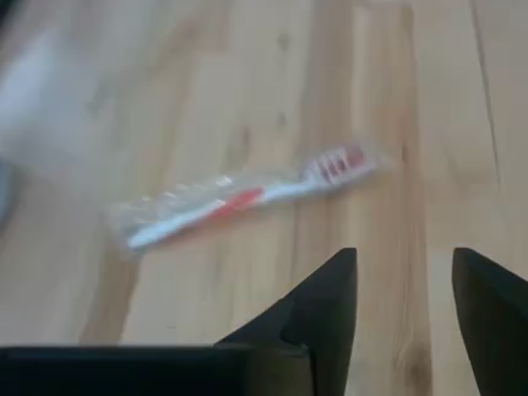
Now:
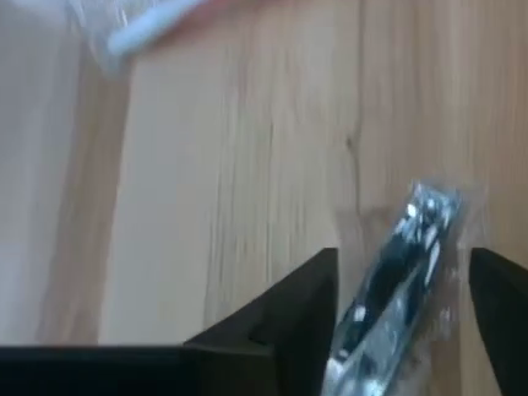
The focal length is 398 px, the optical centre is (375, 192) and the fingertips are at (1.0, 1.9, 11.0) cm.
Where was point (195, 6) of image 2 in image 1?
[191, 221]
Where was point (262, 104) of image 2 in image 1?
[227, 290]
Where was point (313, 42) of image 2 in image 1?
[263, 250]
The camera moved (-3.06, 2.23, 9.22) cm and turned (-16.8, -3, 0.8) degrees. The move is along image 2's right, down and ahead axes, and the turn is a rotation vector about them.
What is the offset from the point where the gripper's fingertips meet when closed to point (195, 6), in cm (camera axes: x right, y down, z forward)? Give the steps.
Same point in image 1: (191, 221)
Lens distortion: small
With the camera's turn undone = (191, 221) rotated by (16.8, 3, -0.8) degrees = (212, 106)
Disparity in y = 106 − 6 = 100 px
Pixels from centre = 106 − 192 = -86 px
Depth = (focal length × move down − pixels from centre × move ahead) ÷ disparity = (398 × 2.23 − (-86) × 9.22) ÷ 100 = (887.54 − (-792.92)) ÷ 100 = 1680.46 ÷ 100 = 16.8 cm
Right of the camera = (x − centre x) × depth ÷ focal length = (195 − 375) × 16.8 ÷ 398 = -7.6 cm
Down from the camera = (y − centre y) × depth ÷ focal length = (6 − 192) × 16.8 ÷ 398 = -7.9 cm
From the fingertips = (right, down, depth) − fingertips = (-7.6, -7.9, 16.8) − (1.0, 1.9, 11.0) = (-8.6, -9.8, 5.8) cm
Between the fingers? no
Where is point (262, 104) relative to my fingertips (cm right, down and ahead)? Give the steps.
Same point in image 1: (227, 290)
Lens distortion: small
With the camera's turn undone = (227, 290) rotated by (16.8, 3, -0.8) degrees = (255, 173)
Disparity in y = 173 − 104 = 69 px
Pixels from centre = 173 − 192 = -19 px
Depth = (focal length × move down − pixels from centre × move ahead) ÷ disparity = (398 × 2.23 − (-19) × 9.22) ÷ 69 = (887.54 − (-175.18)) ÷ 69 = 1062.72 ÷ 69 = 15.4 cm
Right of the camera = (x − centre x) × depth ÷ focal length = (262 − 375) × 15.4 ÷ 398 = -4.4 cm
Down from the camera = (y − centre y) × depth ÷ focal length = (104 − 192) × 15.4 ÷ 398 = -3.4 cm
From the fingertips = (right, down, depth) − fingertips = (-4.4, -3.4, 15.4) − (1.0, 1.9, 11.0) = (-5.4, -5.3, 4.4) cm
Between the fingers? no
